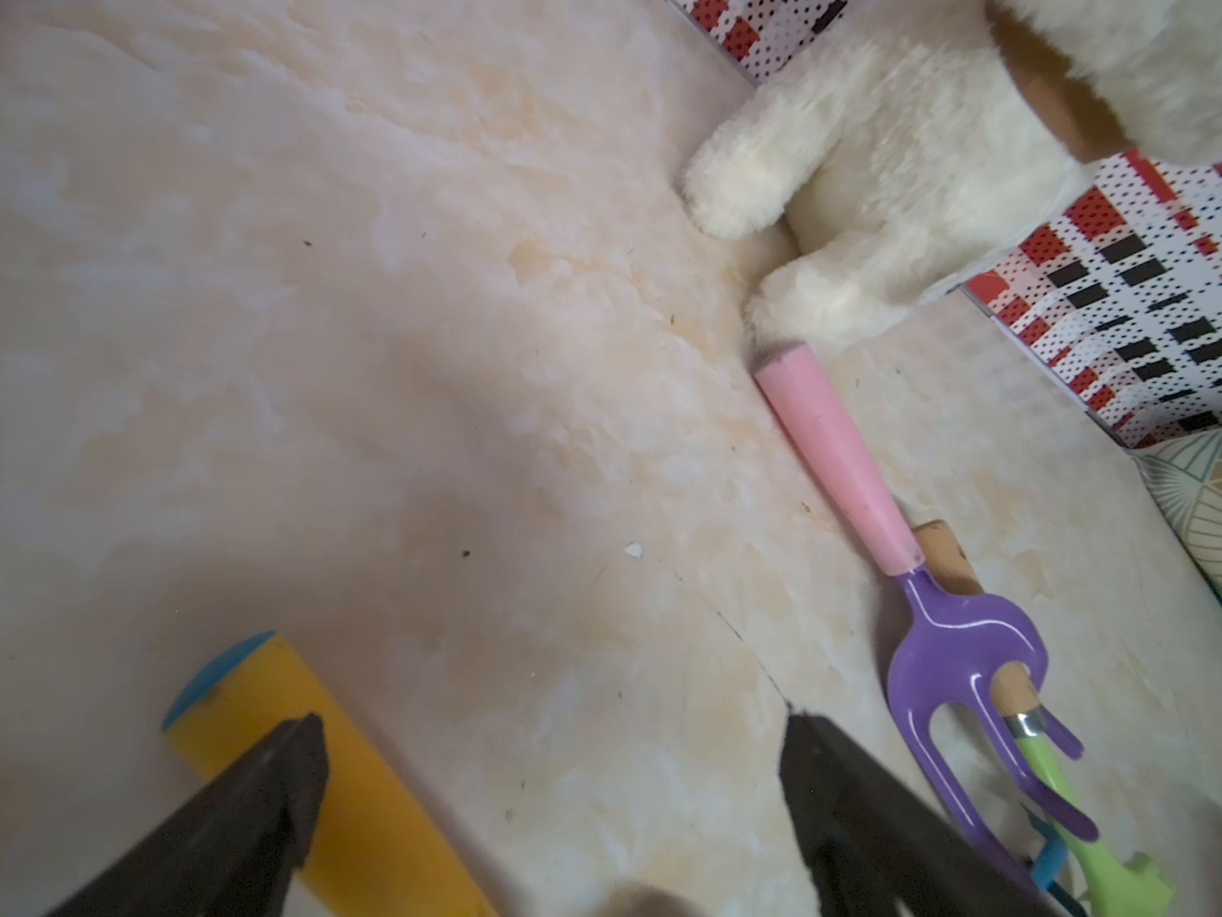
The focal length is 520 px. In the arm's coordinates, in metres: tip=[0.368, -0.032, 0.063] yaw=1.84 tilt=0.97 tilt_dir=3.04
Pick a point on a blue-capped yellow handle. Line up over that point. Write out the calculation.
Blue-capped yellow handle: at (380, 817)
Going straight down, the gripper lands at: (459, 728)
Gap right in the image ≈ -0.023 m
Gap up in the image ≈ -0.014 m
Image right, in the arm's axes = (cos(yaw), sin(yaw)) = (cos(1.84), sin(1.84)) = (-0.266, 0.964)
Image up, in the arm's axes = (-sin(yaw), cos(yaw)) = (-0.964, -0.266)
Move = gap right × image right + gap up × image up = -0.023 × (-0.266, 0.964) + (-0.014) × (-0.964, -0.266) = (0.020, -0.018) m
Target = tip + move = (0.368, -0.032) + (0.020, -0.018) = (0.388, -0.050) m
Length of the move = √(0.020² + (-0.018)²) = 0.027 m
Lined up before moving (within 0.02 m)? 0.027 ≥ 0.02, so no
